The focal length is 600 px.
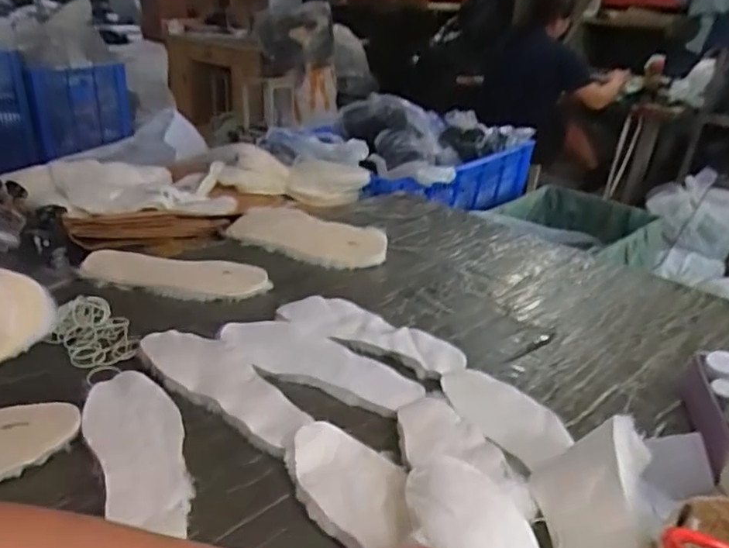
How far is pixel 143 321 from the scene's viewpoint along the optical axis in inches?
34.23

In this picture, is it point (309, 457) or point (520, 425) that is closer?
point (309, 457)

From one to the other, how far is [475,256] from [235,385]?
0.545 m

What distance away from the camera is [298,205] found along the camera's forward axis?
50.78 inches

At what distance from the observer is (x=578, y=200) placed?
1.665 metres

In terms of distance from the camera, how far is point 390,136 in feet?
5.573

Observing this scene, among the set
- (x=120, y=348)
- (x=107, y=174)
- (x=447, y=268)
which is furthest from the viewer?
(x=107, y=174)

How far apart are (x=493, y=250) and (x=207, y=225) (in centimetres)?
52.3

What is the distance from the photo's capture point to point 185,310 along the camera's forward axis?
0.882m

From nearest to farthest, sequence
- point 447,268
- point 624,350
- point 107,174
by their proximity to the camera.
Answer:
1. point 624,350
2. point 447,268
3. point 107,174

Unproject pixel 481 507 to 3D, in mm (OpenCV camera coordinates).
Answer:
(97, 195, 499)

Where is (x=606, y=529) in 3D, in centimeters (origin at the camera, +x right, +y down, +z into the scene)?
(19.6, 20.7, 49.1)

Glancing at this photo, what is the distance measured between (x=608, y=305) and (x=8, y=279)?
82.1 centimetres

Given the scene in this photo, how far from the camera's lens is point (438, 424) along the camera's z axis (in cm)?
64.0

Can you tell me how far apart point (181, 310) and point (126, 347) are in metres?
0.153

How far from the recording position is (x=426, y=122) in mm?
1837

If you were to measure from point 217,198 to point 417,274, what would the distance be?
42.0 centimetres

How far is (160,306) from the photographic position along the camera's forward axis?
0.877m

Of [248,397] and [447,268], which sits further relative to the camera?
[447,268]

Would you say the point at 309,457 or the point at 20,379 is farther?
the point at 20,379

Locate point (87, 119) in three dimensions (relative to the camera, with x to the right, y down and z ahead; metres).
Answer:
(-1.229, -0.684, 2.647)

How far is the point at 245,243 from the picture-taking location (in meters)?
1.056

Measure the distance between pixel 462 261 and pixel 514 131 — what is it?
78.2cm
